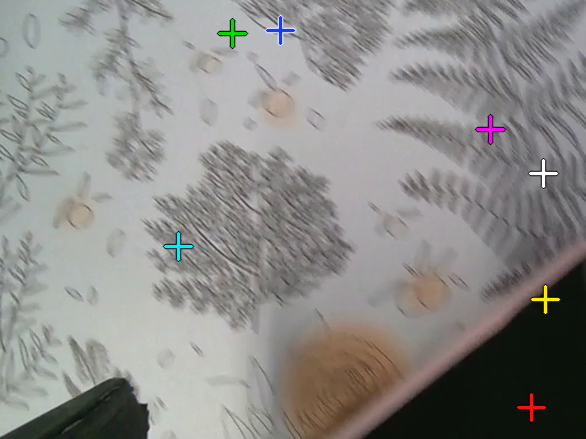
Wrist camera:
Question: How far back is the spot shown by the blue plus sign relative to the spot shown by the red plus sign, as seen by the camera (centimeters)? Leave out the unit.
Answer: 3

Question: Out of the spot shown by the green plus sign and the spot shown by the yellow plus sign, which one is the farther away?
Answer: spot shown by the green plus sign

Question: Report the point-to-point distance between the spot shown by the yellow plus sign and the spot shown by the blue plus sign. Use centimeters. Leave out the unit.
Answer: 13

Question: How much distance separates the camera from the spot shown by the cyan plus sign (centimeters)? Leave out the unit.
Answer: 16

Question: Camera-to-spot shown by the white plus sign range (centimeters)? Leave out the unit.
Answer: 16

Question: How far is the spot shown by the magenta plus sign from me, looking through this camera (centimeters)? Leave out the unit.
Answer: 16

